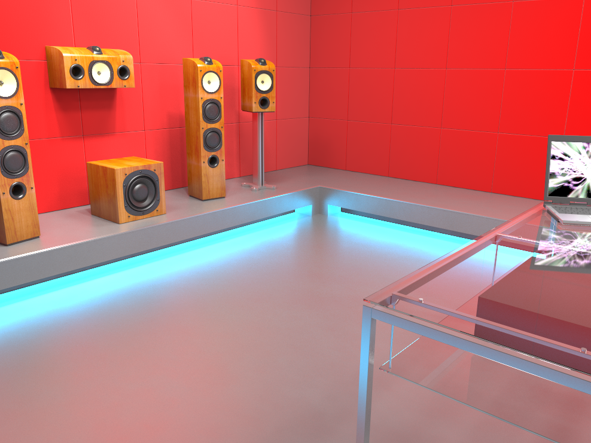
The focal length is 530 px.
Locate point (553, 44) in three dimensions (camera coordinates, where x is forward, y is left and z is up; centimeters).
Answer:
(392, -192, 131)

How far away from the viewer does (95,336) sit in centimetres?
248

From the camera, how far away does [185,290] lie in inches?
118

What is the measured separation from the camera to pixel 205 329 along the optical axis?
2557 mm

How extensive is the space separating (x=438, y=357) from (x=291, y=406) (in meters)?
0.77

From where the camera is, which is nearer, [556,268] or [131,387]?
[556,268]

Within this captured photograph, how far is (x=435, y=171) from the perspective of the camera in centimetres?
475

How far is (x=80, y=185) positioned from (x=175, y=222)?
32.9 inches

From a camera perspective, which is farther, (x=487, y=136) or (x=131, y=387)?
(x=487, y=136)

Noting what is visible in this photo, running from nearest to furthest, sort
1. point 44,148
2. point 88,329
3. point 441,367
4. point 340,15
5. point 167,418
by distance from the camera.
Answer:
point 441,367, point 167,418, point 88,329, point 44,148, point 340,15

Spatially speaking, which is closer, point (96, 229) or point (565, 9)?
point (96, 229)

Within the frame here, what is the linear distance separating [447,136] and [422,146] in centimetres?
25

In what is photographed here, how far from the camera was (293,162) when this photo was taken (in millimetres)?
5513

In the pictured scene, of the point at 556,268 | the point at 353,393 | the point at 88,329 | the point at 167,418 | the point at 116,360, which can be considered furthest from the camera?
the point at 88,329

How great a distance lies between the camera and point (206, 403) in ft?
6.52

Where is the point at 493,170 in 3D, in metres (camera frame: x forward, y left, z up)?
(4.40, -1.65, 0.43)

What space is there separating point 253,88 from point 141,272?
175 cm

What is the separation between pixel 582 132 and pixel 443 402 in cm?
281

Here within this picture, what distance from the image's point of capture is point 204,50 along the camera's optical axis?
14.4 ft

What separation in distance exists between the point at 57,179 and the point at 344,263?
2.05 meters

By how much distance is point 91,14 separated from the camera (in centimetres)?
363

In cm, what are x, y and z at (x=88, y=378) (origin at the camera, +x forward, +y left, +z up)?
(215, 84, -63)

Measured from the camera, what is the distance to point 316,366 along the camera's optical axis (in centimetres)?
225
